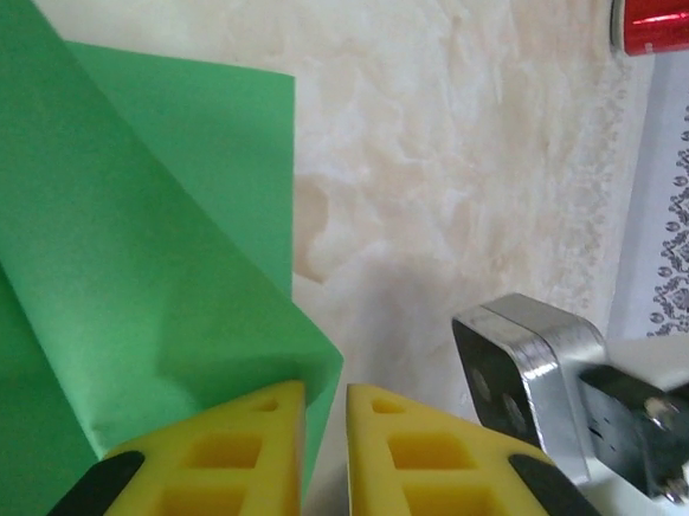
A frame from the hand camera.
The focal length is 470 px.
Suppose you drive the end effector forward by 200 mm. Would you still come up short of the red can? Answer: yep
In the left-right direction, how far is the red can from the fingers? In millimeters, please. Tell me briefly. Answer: It comes to 242 mm to the right.
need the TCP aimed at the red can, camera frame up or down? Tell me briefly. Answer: Up, in the image.
